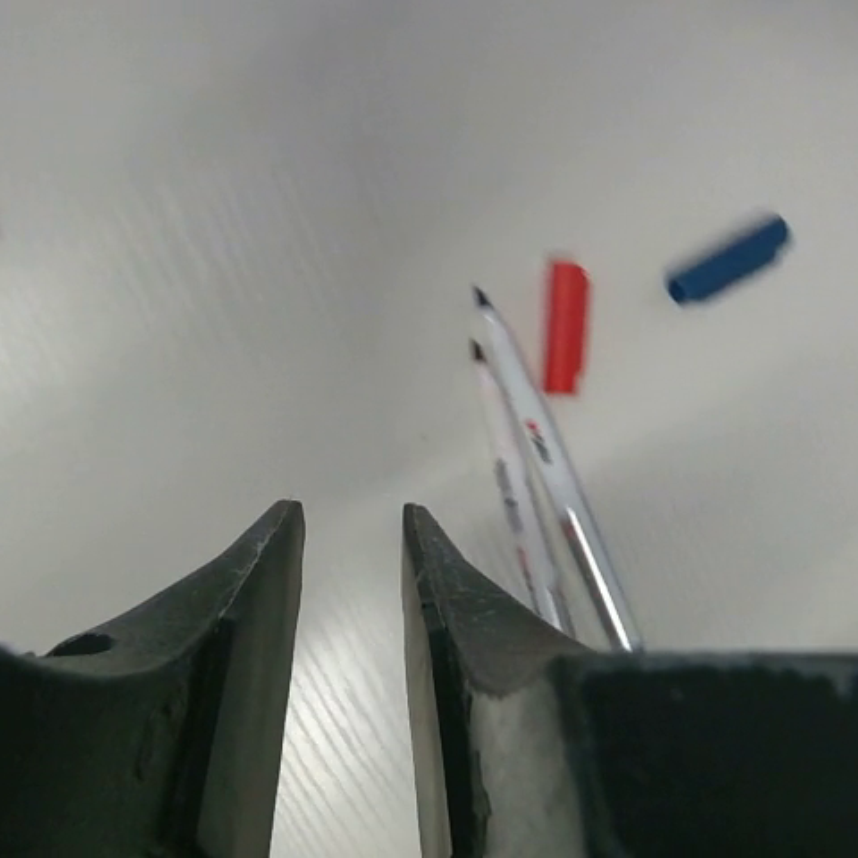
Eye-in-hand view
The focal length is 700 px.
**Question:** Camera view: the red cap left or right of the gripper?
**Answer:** Right, that's it.

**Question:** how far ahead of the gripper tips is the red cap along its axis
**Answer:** 91 mm along the approach axis.

